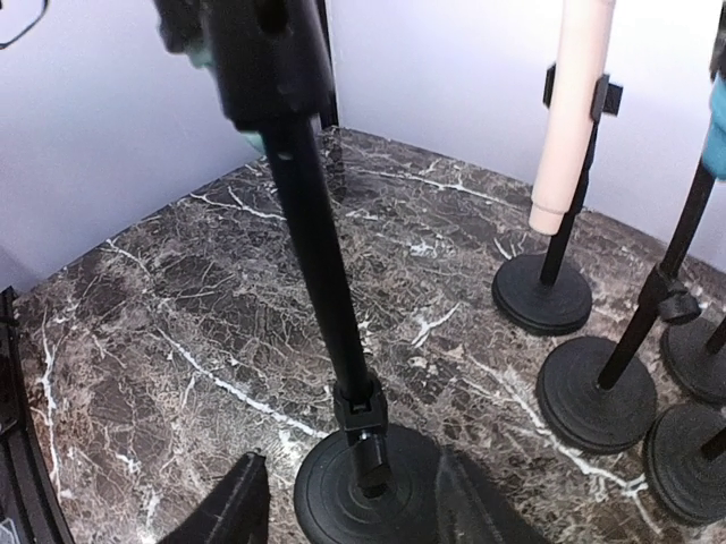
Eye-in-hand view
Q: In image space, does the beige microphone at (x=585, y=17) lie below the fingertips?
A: No.
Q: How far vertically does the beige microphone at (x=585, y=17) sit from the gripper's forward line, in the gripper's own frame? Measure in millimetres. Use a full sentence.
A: The up/down offset of the beige microphone at (x=585, y=17) from the tool axis, in the gripper's frame, is 154 mm up.
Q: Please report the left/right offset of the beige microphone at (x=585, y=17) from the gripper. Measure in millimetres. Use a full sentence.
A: Lining my fingers up with the beige microphone at (x=585, y=17) takes a sideways move of 143 mm right.
